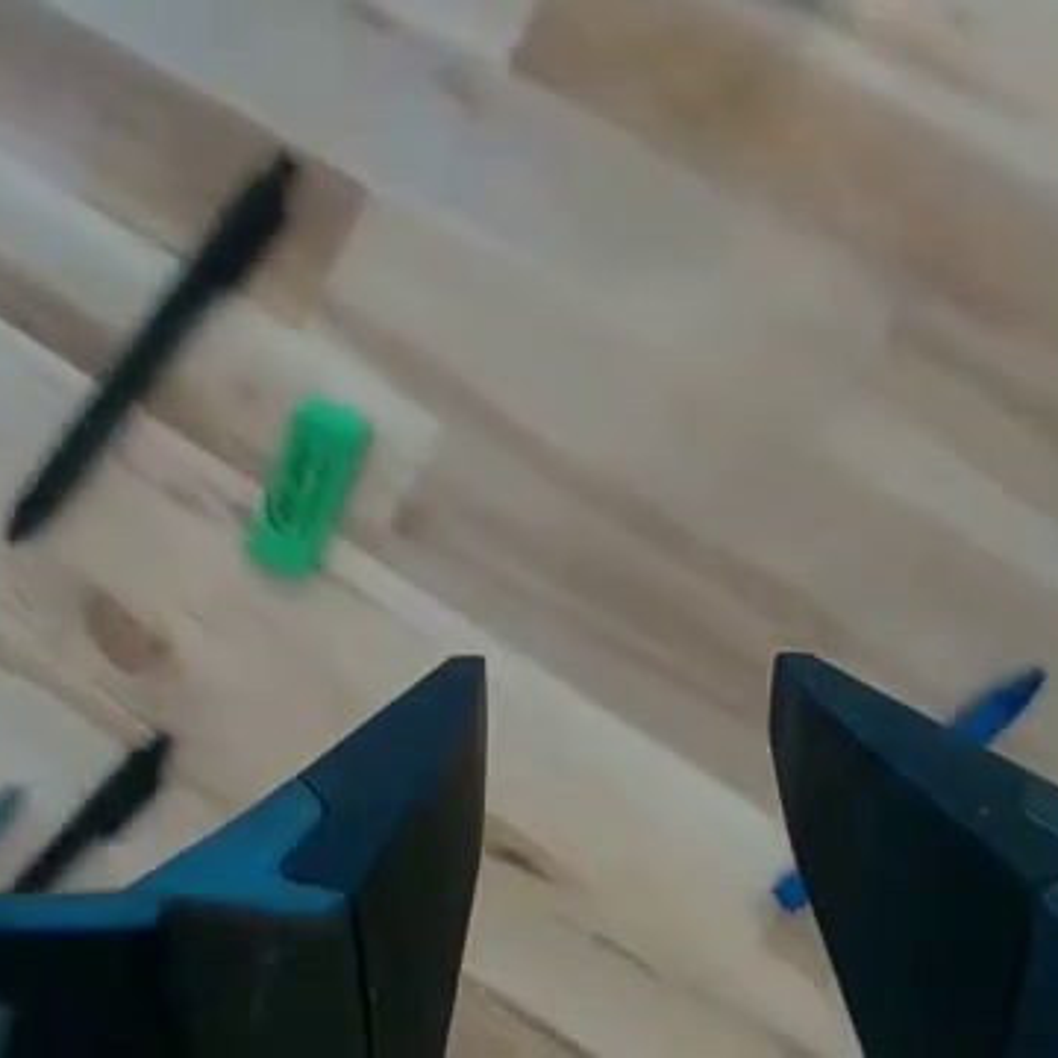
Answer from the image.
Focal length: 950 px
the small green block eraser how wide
22 mm
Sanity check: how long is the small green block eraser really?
52 mm
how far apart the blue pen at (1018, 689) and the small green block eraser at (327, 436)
190 mm
